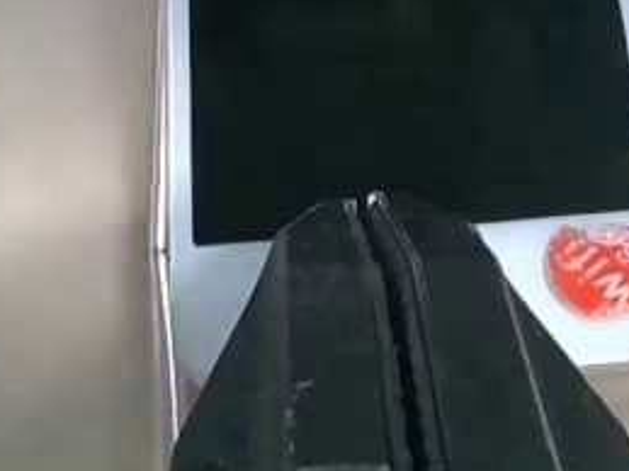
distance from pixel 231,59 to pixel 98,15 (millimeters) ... 23
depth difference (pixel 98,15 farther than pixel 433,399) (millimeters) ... 63
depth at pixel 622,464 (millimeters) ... 63
